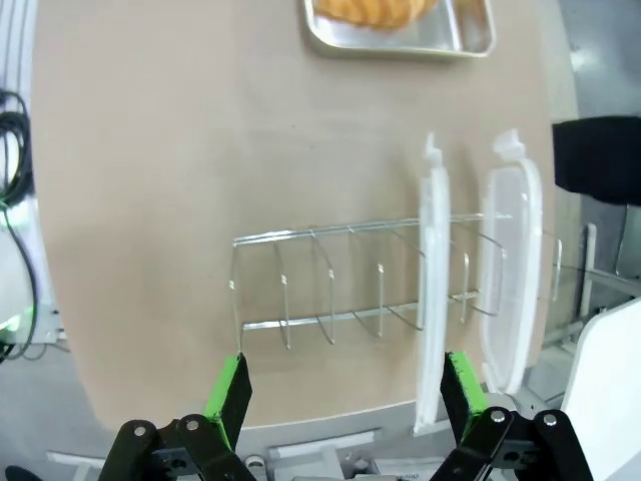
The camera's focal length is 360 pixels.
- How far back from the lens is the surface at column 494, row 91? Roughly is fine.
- 35 cm
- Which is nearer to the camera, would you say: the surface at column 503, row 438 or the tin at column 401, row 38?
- the surface at column 503, row 438
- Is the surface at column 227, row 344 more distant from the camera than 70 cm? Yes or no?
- no
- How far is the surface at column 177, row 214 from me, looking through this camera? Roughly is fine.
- 32 cm
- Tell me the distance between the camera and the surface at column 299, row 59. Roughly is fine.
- 31 cm
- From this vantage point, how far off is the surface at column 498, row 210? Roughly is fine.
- 30 cm
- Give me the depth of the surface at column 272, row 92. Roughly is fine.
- 32 cm
